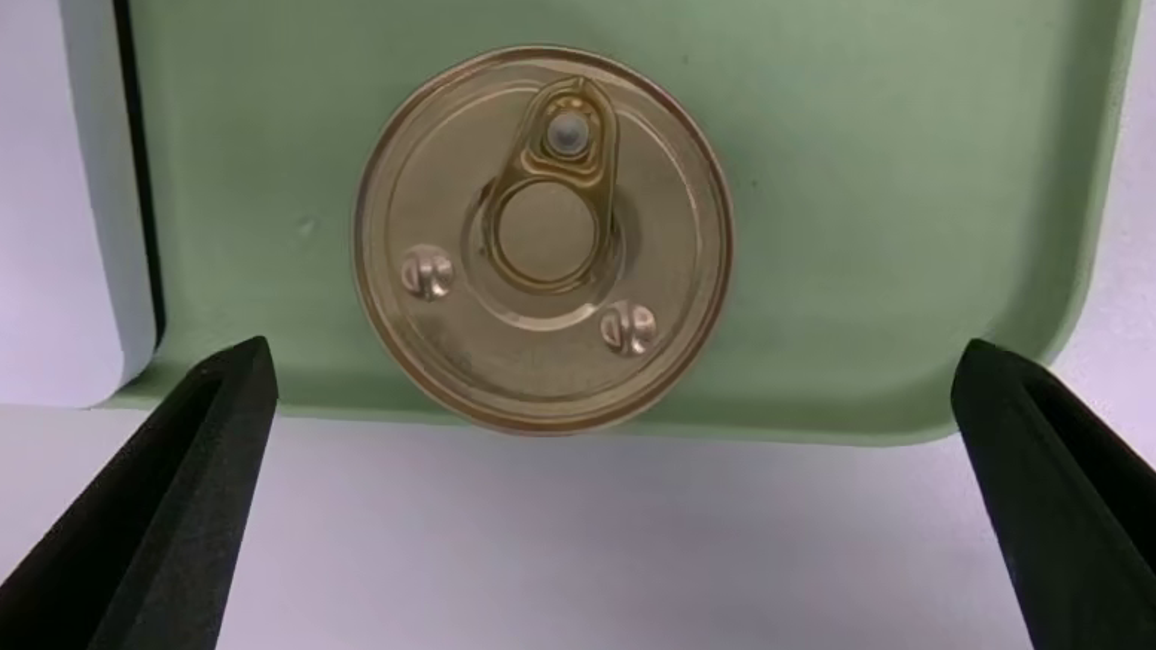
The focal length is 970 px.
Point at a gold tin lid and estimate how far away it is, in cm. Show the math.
Pixel: (542, 211)
Opposite edges: (543, 48), (543, 433)
Apparent size = 433 - 48 = 385 px
True size ≈ 6.4 cm
Depth = focal length × true size / apparent size = 970 × 6.4 / 385 = 16.1 cm
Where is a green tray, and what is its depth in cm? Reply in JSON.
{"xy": [880, 18], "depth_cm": 17.7}
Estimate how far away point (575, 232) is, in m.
0.164
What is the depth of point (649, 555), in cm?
22.0
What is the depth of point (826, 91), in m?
0.182
